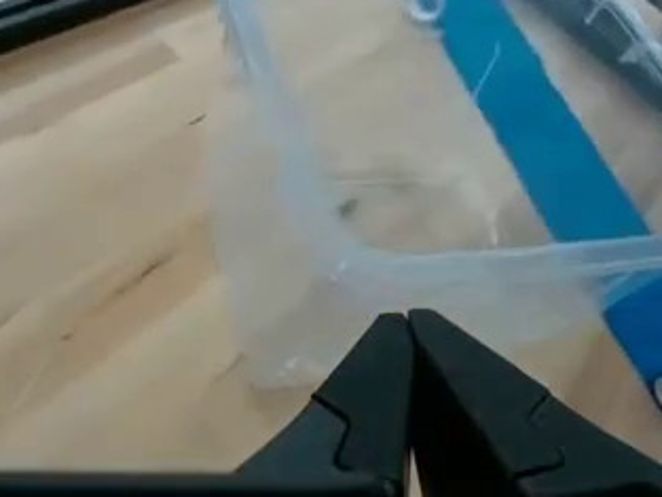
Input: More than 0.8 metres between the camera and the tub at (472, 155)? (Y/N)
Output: N.
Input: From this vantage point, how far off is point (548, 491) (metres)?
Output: Maybe 0.055 metres.
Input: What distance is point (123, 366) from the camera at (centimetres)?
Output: I'd say 33.1 centimetres.
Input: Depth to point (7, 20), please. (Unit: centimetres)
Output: 40.5 centimetres.
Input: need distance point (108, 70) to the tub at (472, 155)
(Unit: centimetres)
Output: Looks like 26.0 centimetres.
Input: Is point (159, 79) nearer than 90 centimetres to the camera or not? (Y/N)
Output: Y.
